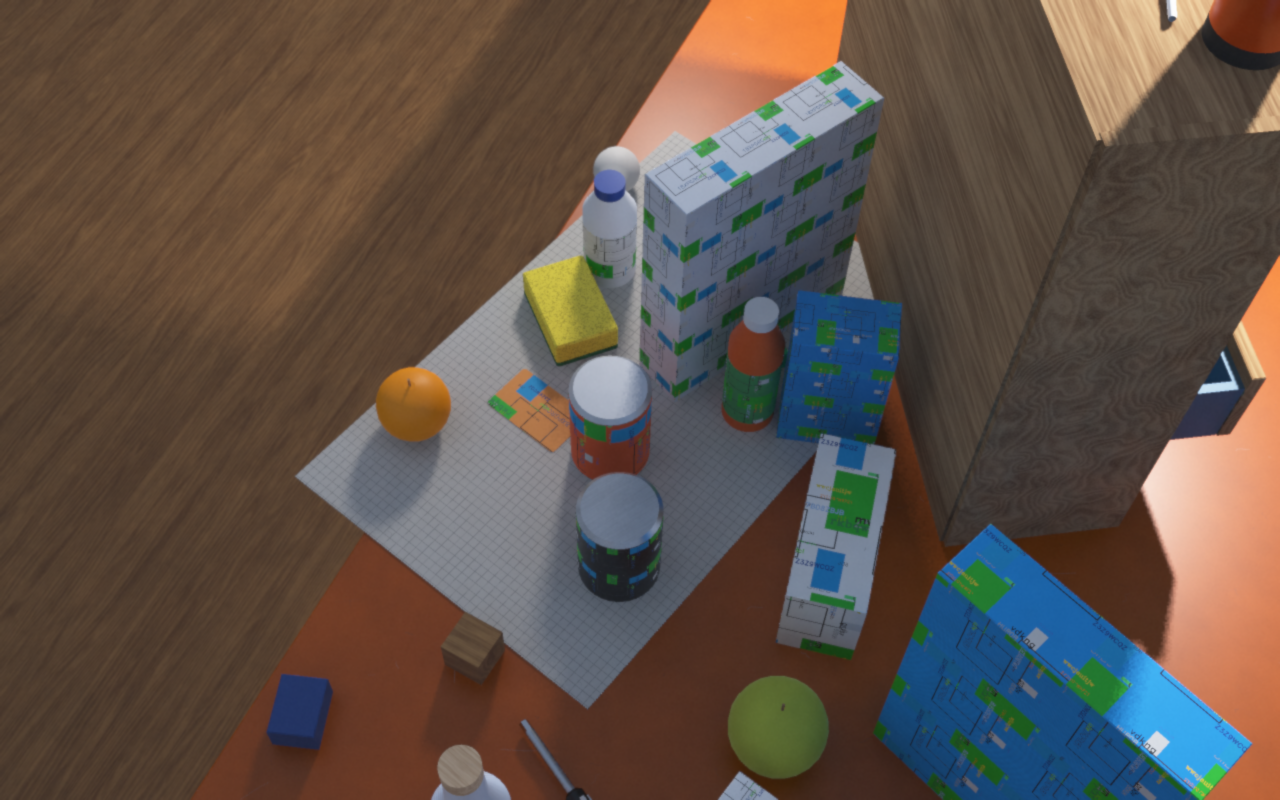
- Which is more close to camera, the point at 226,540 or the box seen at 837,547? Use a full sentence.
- Of the point at 226,540 and the box seen at 837,547, the lower depth value goes to the box seen at 837,547.
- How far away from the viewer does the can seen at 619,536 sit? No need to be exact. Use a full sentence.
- The can seen at 619,536 lies at roughly 1.2 m from the camera.
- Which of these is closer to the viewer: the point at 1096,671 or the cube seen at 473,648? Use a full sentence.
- Weighing the point at 1096,671 against the cube seen at 473,648 for camera distance, the nearer is the point at 1096,671.
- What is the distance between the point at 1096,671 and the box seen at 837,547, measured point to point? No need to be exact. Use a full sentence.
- distance from the point at 1096,671 to the box seen at 837,547 is roughly 0.3 m
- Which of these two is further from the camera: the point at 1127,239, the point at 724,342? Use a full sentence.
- Given the point at 1127,239 and the point at 724,342, the farther one from the lens is the point at 724,342.
